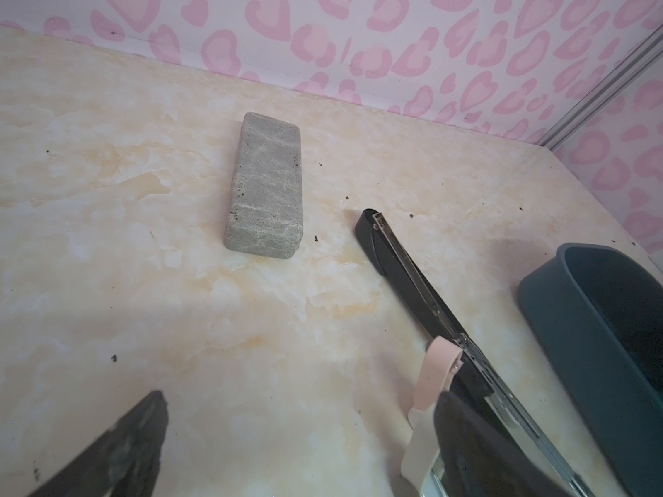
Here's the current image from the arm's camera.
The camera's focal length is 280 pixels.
depth of the surface at (416,474) 17.8 centimetres
Tell which is farther away: the surface at (408,168) or the surface at (34,270). the surface at (408,168)
How far is the surface at (286,55) located from the surface at (618,349)? 50.6 centimetres
which is nearer, the surface at (618,349) or the surface at (286,55) the surface at (618,349)
I need to know which of the surface at (567,141) and the surface at (578,218) is farther from the camera. the surface at (567,141)
How far does the surface at (416,474) sit from the surface at (34,270)? 28.2 centimetres
